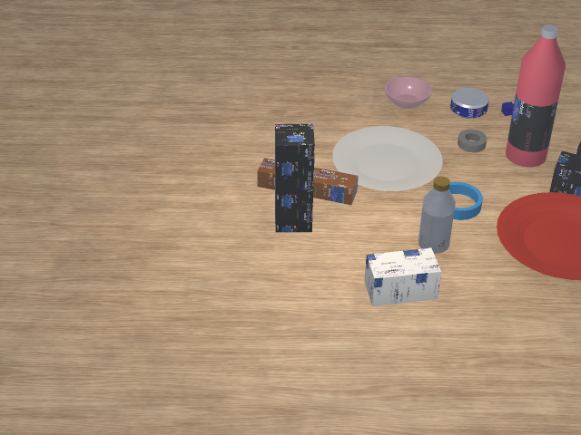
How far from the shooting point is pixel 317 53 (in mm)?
2566

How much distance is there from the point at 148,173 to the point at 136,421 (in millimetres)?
664

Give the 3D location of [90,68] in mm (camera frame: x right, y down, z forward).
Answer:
(-484, -361, 2503)

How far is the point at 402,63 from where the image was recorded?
253.4cm

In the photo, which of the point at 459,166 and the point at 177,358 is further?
the point at 459,166

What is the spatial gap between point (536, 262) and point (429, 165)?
1.140 feet

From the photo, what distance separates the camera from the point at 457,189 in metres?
2.134

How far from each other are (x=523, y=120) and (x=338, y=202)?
0.424 m

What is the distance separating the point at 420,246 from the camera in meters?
2.007

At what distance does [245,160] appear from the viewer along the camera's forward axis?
222.1 centimetres

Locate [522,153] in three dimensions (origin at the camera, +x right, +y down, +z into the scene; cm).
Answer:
(49.2, -13.6, 219.6)

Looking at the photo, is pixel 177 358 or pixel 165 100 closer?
pixel 177 358

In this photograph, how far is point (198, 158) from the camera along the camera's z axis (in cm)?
222.7

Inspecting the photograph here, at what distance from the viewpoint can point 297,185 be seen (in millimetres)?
1964

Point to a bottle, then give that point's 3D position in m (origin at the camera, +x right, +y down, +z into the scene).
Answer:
[437,217], at (0.274, -0.001, 1.938)

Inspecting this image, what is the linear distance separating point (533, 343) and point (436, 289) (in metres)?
0.196

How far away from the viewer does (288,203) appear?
6.536 feet

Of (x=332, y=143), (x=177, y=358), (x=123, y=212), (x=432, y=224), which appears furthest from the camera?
(x=332, y=143)
